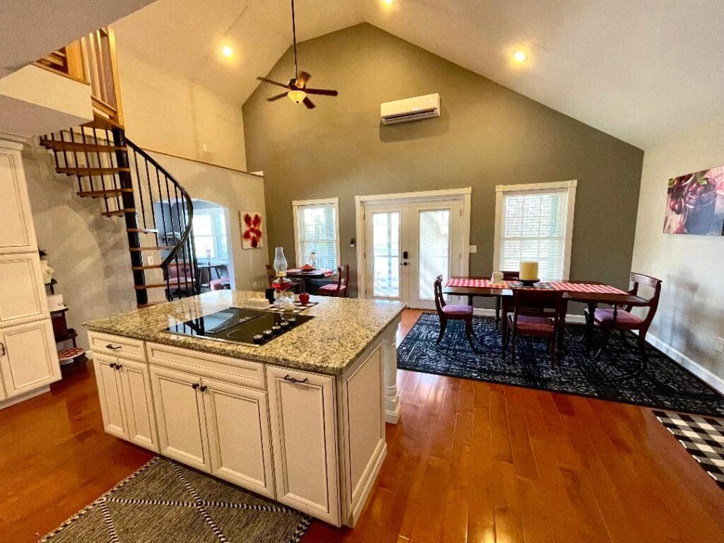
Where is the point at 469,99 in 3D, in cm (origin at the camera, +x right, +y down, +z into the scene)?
(163, -261, 450)

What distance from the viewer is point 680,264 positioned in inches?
122

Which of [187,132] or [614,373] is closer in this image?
[614,373]

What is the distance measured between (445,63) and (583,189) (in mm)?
2761

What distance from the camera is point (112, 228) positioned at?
3549 mm

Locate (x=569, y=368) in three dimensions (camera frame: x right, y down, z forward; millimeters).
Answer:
(2063, 959, 2951)

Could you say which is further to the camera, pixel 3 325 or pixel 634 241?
pixel 634 241

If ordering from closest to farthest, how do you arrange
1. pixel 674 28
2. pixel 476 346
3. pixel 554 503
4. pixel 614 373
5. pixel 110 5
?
pixel 110 5 → pixel 554 503 → pixel 674 28 → pixel 614 373 → pixel 476 346

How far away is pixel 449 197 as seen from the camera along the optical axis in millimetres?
4855

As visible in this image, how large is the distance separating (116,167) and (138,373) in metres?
2.54

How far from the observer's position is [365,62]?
503cm

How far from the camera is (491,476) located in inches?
68.0

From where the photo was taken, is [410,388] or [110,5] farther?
[410,388]

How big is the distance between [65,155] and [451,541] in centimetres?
449

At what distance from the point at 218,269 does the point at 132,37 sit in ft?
14.9

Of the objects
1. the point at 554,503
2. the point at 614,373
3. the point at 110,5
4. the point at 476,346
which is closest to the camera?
the point at 110,5

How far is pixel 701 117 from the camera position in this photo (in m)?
2.74

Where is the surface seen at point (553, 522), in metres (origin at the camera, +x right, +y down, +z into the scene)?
(0.93, 1.22, 1.44)

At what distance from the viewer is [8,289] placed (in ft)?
7.83

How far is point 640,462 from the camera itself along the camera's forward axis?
5.90 ft

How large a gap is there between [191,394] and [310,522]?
880 mm

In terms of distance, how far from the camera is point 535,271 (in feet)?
11.3

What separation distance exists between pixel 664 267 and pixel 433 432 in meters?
3.40
